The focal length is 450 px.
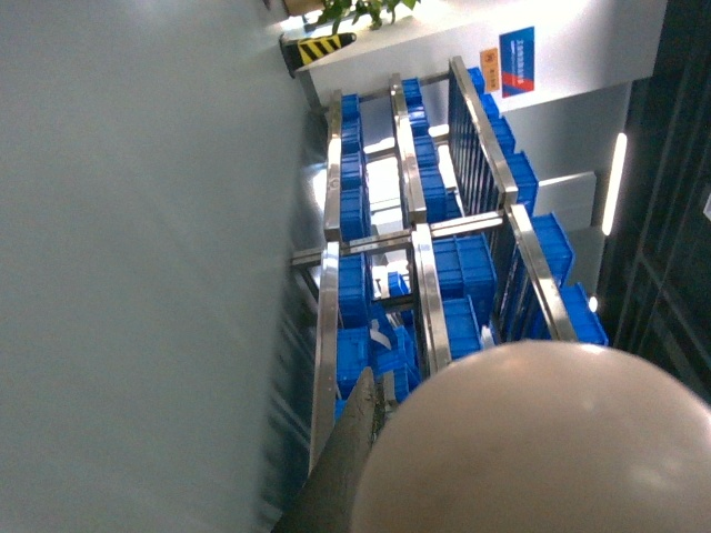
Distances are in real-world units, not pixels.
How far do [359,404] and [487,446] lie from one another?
37mm

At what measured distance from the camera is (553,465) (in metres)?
0.072

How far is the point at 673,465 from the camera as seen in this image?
7.0 cm

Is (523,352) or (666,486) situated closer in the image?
(666,486)

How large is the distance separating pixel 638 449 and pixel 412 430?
3.9 centimetres

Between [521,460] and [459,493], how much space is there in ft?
0.039

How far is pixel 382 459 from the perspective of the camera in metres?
0.087

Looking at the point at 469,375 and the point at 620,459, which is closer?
the point at 620,459

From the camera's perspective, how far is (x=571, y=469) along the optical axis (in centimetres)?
7.1

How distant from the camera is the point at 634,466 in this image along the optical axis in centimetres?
7.0

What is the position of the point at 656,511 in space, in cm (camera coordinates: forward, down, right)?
(6.7, 3.5, 4.3)

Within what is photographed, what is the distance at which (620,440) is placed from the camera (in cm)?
7.3

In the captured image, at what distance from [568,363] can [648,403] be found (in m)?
0.015

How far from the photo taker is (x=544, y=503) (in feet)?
0.227

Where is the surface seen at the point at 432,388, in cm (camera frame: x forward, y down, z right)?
(9.5, 2.4, 1.4)

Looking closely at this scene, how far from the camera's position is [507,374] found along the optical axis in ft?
0.288

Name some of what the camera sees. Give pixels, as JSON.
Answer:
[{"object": "steel rack", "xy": [331, 278]}]
